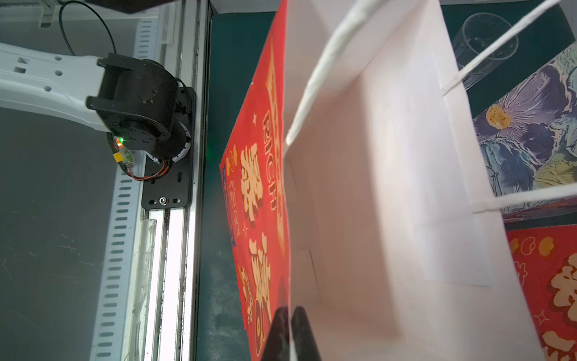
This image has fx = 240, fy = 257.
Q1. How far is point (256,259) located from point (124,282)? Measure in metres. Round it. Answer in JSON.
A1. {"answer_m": 0.29}

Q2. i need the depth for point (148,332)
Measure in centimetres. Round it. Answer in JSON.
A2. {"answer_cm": 32}

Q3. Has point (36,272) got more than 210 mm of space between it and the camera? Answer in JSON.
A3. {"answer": true}

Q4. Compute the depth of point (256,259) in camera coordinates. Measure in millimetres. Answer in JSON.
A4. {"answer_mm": 156}

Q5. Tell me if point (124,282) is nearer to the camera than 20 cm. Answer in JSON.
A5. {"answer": false}

